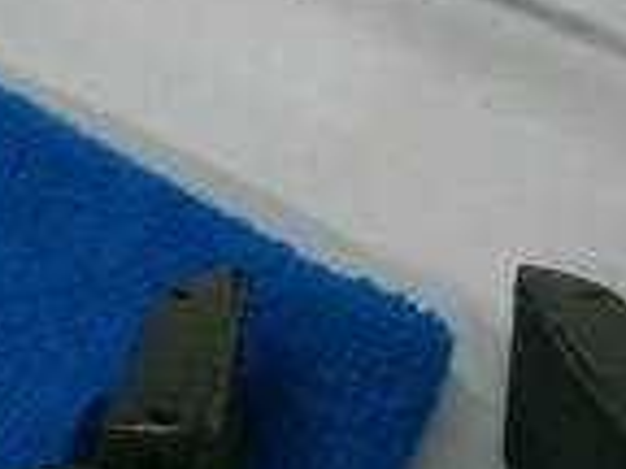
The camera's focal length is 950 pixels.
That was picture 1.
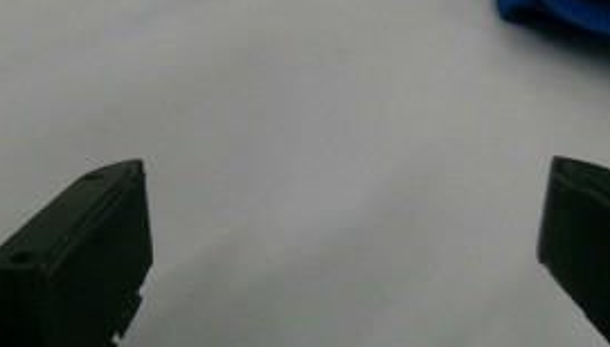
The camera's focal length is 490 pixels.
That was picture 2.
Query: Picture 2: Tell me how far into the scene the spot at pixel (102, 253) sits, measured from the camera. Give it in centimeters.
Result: 7.4 centimeters
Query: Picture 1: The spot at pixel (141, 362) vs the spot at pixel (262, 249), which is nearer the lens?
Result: the spot at pixel (141, 362)
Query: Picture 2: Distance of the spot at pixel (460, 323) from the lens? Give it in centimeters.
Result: 12.7 centimeters
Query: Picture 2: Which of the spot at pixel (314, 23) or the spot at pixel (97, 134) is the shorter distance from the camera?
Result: the spot at pixel (97, 134)
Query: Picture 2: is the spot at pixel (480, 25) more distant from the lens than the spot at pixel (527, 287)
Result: yes
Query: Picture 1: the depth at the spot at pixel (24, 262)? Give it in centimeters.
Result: 11.3 centimeters
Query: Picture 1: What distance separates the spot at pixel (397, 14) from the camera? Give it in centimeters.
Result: 14.9 centimeters
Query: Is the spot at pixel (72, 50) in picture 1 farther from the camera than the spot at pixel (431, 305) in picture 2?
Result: yes
